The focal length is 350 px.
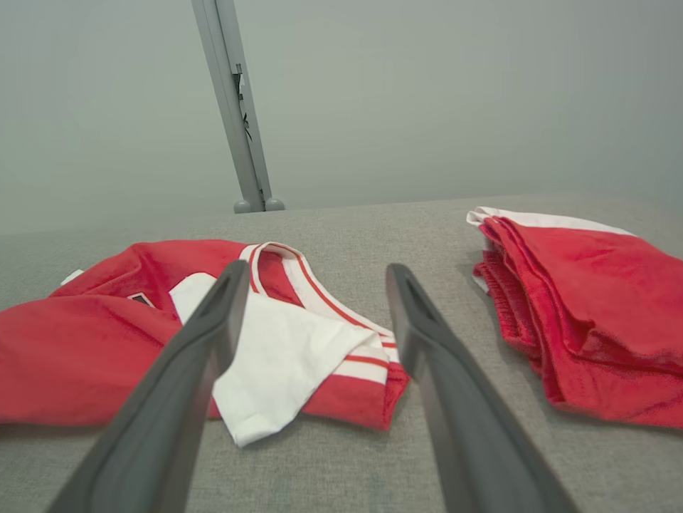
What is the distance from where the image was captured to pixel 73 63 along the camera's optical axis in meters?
0.565

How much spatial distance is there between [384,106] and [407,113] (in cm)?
4.2

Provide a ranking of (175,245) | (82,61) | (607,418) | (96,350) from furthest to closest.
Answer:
(82,61), (175,245), (96,350), (607,418)

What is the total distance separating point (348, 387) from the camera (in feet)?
0.581

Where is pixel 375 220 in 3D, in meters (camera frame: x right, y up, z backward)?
(0.036, 0.040, -0.382)

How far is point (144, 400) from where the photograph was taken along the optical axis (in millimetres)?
59

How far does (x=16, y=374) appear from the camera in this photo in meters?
0.183

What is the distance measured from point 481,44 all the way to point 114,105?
0.648 metres

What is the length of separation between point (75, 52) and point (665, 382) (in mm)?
846

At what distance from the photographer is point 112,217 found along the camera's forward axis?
0.749 metres

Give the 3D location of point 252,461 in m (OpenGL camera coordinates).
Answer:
(-0.047, -0.108, -0.179)

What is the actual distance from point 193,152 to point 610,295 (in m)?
0.677

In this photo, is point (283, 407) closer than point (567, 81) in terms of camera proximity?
Yes

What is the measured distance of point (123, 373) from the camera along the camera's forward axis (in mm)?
192

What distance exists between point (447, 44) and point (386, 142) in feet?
0.580

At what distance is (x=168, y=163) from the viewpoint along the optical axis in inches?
26.46

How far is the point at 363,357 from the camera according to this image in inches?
7.34

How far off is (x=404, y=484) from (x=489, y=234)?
16.4 centimetres

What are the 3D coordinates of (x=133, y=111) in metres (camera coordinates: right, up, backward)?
(-0.390, 0.272, -0.613)

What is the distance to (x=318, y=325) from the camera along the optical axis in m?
0.208

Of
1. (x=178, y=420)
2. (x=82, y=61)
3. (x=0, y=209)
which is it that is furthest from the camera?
(x=0, y=209)

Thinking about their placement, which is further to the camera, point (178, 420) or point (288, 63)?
point (288, 63)

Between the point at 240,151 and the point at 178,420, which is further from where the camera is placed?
the point at 240,151
